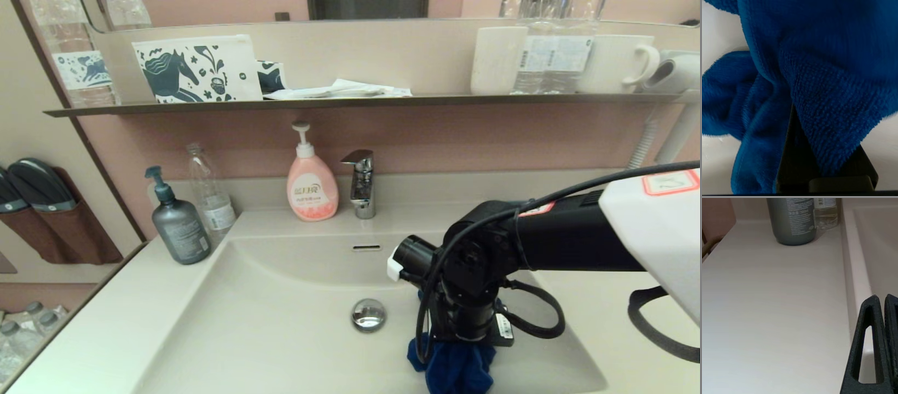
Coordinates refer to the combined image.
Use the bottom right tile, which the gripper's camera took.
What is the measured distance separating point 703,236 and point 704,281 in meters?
0.281

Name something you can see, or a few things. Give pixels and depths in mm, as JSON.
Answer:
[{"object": "counter", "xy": [740, 308], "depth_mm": 349}]

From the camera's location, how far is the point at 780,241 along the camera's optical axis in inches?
18.94

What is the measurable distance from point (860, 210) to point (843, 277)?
15.0 cm

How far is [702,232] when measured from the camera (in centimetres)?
65.7

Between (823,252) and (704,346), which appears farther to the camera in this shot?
(823,252)

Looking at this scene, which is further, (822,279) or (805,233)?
(805,233)

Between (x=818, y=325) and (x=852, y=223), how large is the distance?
0.571 ft

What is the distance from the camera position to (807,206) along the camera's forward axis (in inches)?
17.62

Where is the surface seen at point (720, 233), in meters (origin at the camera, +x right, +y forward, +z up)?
(-0.170, 0.659, 0.138)

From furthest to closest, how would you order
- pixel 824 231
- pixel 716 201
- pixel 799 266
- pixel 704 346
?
pixel 716 201 → pixel 824 231 → pixel 799 266 → pixel 704 346

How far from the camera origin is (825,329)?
0.293 m

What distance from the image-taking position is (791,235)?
0.464m

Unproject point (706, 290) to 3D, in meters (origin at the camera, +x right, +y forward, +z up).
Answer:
(-0.121, 0.394, 0.006)

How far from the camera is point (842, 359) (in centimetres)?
25.4

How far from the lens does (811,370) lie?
0.821ft

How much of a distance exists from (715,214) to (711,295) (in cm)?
30.7

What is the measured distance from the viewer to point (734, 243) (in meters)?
0.512
